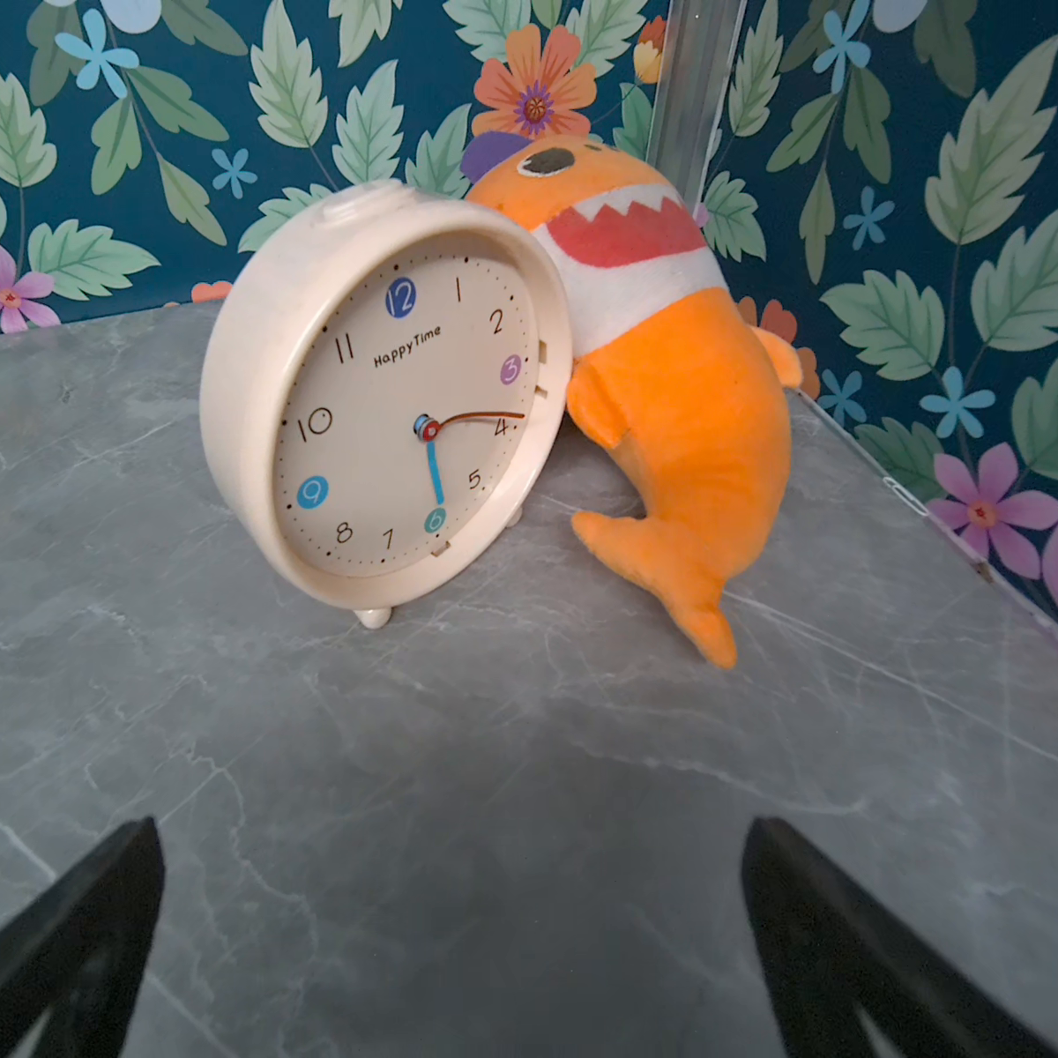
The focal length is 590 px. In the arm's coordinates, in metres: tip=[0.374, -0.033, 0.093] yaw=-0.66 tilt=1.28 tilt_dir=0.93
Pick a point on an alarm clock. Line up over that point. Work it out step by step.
Alarm clock: at (387, 365)
Going straight down, the gripper lands at: (466, 970)
Error right in the image: about -0.014 m
Error up in the image: about 0.117 m
Image right, in the arm's axes = (cos(yaw), sin(yaw)) = (cos(-0.66), sin(-0.66)) = (0.790, -0.613)
Image up, in the arm's axes = (-sin(yaw), cos(yaw)) = (0.613, 0.790)
Move = error right * image right + error up * image up = -0.014 * (0.790, -0.613) + 0.117 * (0.613, 0.790) = (0.061, 0.101) m
New position = tip + move = (0.374, -0.033) + (0.061, 0.101) = (0.435, 0.068) m
Length of the move = sqrt(0.061^2 + 0.101^2) = 0.118 m
Lined up to begin with (within 0.02 m)? 0.118 >= 0.02, so no
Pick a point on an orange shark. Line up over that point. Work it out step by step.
Orange shark: at (675, 394)
Going straight down, the gripper lands at: (466, 970)
Error right in the image: about 0.082 m
Error up in the image: about 0.144 m
Image right, in the arm's axes = (cos(yaw), sin(yaw)) = (cos(-0.66), sin(-0.66)) = (0.790, -0.613)
Image up, in the arm's axes = (-sin(yaw), cos(yaw)) = (0.613, 0.790)
Move = error right * image right + error up * image up = 0.082 * (0.790, -0.613) + 0.144 * (0.613, 0.790) = (0.153, 0.063) m
New position = tip + move = (0.374, -0.033) + (0.153, 0.063) = (0.527, 0.030) m
Length of the move = sqrt(0.153^2 + 0.063^2) = 0.165 m
Lined up to begin with (within 0.02 m)? 0.165 >= 0.02, so no
